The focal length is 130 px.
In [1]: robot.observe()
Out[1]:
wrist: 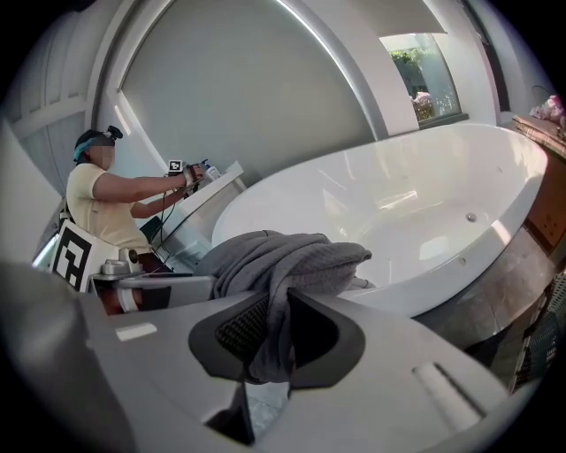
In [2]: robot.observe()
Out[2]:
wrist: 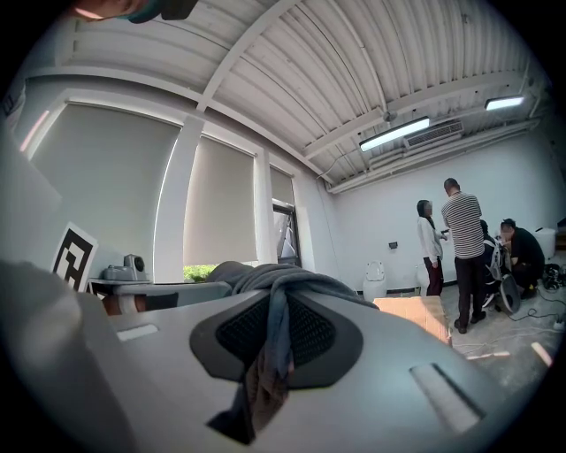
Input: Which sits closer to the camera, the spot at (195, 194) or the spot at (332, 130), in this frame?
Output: spot at (195, 194)
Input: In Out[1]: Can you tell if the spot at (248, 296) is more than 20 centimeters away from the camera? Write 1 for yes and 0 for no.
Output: 0
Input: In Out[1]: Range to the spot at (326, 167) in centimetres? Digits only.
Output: 62.7
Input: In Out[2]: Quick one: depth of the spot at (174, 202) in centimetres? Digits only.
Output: 85.5
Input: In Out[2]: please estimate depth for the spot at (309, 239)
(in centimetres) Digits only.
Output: 206.2
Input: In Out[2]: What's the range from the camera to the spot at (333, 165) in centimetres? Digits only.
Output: 257.7
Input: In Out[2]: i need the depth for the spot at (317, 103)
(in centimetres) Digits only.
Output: 135.2
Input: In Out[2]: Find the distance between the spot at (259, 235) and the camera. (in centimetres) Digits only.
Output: 152.8
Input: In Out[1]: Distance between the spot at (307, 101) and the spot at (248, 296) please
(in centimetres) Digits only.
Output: 93.2
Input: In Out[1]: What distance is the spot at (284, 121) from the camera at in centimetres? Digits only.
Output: 69.5
